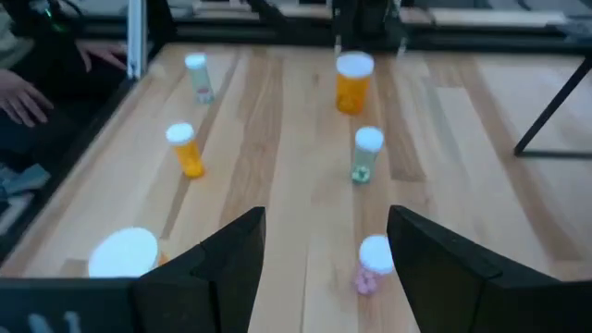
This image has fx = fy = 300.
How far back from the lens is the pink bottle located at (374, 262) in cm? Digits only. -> 20.9
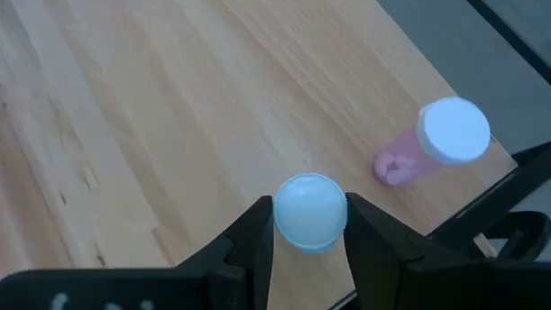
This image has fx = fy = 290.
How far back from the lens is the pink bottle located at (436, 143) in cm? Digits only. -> 10.9
